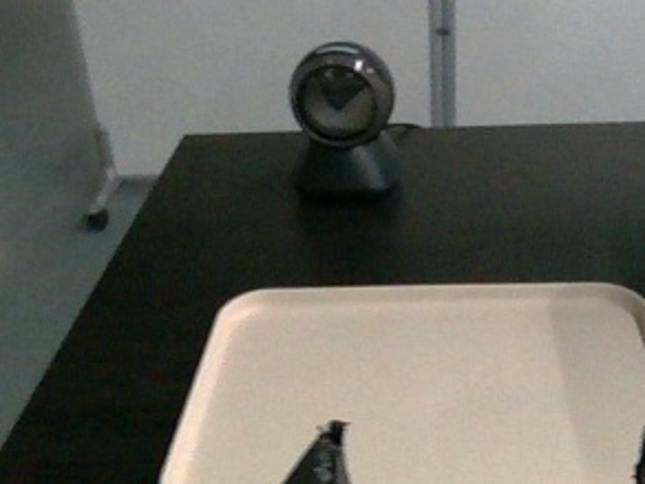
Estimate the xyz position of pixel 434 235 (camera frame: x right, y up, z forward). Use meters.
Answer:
(0.093, 0.006, 0.728)

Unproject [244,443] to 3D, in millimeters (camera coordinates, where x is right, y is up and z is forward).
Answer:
(-46, -120, 537)

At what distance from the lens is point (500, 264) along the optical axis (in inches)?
26.83

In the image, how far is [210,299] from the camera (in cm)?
68.0

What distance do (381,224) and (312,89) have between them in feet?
0.429

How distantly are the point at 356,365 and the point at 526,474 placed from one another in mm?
145

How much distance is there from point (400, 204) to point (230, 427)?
0.978 feet

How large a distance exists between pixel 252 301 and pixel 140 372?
9.4 centimetres

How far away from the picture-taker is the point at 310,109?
0.776 metres

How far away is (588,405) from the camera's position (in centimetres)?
53.1

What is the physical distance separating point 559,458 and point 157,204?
453 millimetres

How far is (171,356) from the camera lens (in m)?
0.625

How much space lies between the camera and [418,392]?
56.3 centimetres

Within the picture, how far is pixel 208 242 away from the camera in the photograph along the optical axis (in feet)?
2.460

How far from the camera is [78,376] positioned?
0.614 meters

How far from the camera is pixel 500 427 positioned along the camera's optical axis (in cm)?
52.6

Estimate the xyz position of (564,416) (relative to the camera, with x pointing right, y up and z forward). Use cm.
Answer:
(14.7, -10.6, 52.6)

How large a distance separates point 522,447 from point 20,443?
11.91 inches
